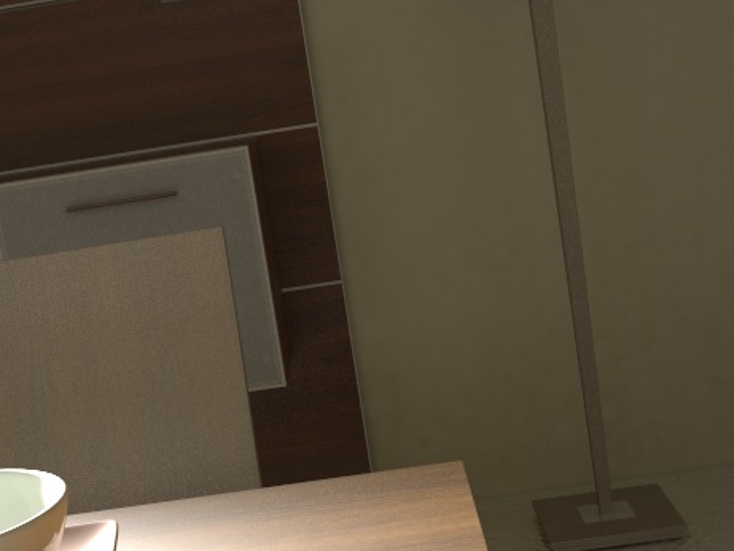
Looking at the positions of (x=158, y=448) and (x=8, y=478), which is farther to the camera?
(x=158, y=448)

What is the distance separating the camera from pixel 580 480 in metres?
3.74

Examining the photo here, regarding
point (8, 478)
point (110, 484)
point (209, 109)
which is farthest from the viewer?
point (209, 109)

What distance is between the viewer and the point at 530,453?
372 centimetres

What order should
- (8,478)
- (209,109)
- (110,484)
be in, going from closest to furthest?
(8,478) → (110,484) → (209,109)

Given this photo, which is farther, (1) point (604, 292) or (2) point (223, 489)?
(1) point (604, 292)

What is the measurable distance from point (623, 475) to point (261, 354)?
108 centimetres

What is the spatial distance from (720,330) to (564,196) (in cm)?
68

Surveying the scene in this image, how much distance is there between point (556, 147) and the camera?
3263 millimetres

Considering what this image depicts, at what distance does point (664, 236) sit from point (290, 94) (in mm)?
1016

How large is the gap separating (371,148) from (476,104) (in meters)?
0.29

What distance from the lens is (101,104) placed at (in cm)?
352

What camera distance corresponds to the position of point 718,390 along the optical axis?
3.70m

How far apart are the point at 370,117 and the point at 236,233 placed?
0.55m

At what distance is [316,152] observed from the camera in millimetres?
3546

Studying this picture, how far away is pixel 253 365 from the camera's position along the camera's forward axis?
3282 mm

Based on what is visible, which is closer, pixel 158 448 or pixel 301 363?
pixel 158 448

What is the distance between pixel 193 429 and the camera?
1.83 metres

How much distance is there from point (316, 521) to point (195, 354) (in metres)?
0.56

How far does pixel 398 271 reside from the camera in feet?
11.9

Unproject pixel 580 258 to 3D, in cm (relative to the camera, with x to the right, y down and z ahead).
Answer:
(49, -4, 331)

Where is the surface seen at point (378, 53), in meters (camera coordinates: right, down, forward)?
(0.03, -0.56, 3.55)

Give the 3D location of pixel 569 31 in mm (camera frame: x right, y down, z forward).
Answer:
(502, -609, 3548)
